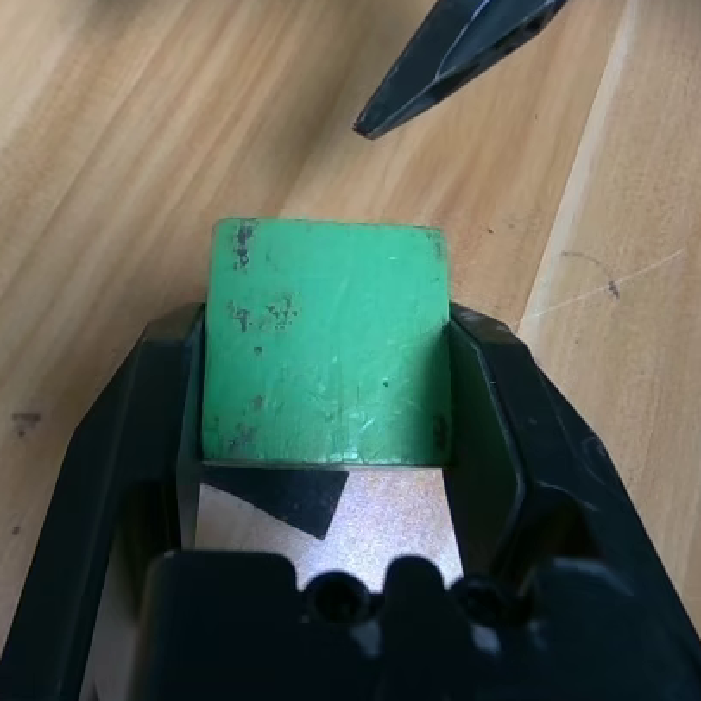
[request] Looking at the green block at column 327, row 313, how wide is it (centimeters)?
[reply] Probably around 4 cm.
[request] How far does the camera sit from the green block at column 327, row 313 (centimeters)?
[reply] Estimated at 11 cm.
